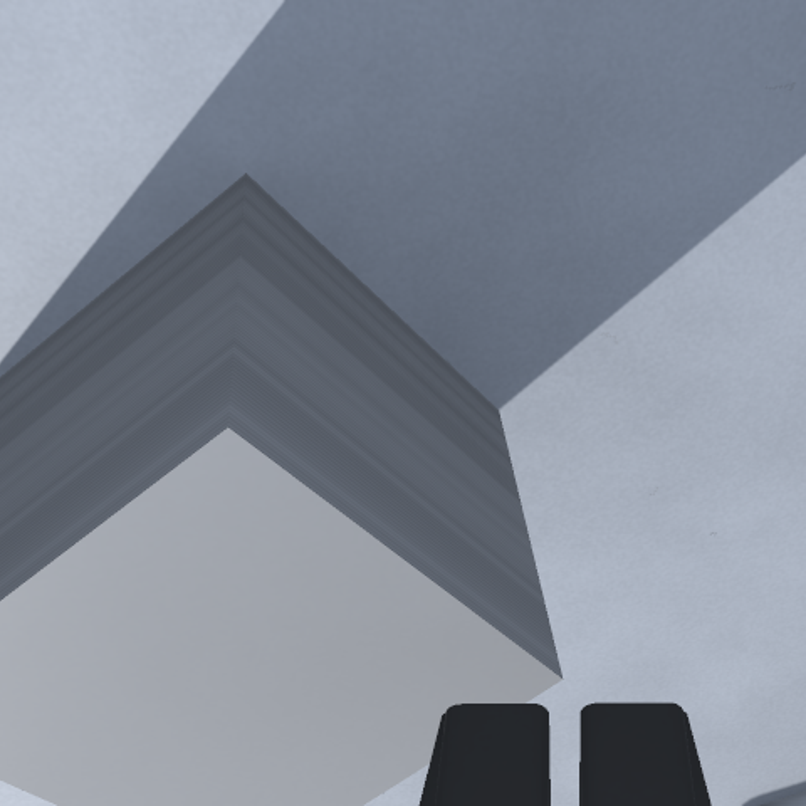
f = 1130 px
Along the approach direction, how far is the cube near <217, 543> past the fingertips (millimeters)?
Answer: Roughly 7 millimeters ahead of the tips.
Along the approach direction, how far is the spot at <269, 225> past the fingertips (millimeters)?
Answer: Roughly 46 millimeters ahead of the tips.
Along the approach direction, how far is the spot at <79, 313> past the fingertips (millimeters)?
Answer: Roughly 50 millimeters ahead of the tips.
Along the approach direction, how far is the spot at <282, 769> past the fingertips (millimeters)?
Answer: Roughly 11 millimeters ahead of the tips.
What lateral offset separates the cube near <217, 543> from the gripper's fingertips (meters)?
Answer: Estimate: 0.031 meters to the left.
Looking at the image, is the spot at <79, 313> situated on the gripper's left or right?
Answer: Left, I think.
